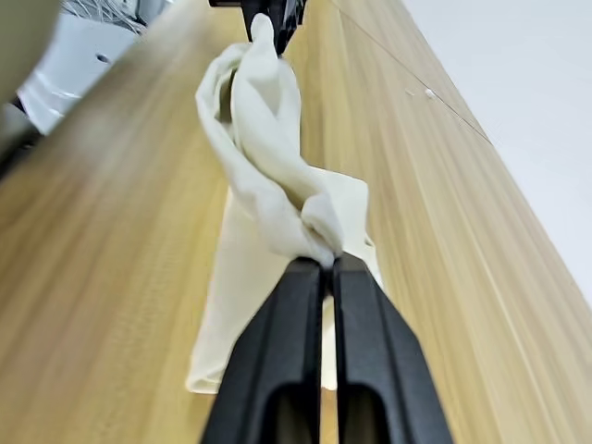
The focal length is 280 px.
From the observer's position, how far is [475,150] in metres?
0.658

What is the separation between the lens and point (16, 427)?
123mm

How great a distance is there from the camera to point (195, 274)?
20.1 cm

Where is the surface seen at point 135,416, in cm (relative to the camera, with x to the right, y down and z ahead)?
(-8.9, 9.5, 14.9)

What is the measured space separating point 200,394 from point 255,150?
0.487 ft

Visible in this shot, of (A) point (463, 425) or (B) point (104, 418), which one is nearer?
(B) point (104, 418)

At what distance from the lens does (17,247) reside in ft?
0.518

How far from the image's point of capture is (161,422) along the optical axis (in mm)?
153

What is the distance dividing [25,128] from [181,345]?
188mm

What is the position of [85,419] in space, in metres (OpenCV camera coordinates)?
(-0.108, 0.090, 0.138)

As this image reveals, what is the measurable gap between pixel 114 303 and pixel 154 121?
6.76 inches

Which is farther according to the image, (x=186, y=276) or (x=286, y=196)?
(x=186, y=276)

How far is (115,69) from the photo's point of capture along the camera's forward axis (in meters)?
0.263

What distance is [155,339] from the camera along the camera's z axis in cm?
17.0

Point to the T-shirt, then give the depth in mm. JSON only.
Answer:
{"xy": [264, 167], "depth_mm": 104}

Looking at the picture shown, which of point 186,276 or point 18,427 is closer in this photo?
point 18,427

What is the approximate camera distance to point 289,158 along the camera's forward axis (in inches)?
3.91

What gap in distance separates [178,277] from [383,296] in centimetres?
16.4
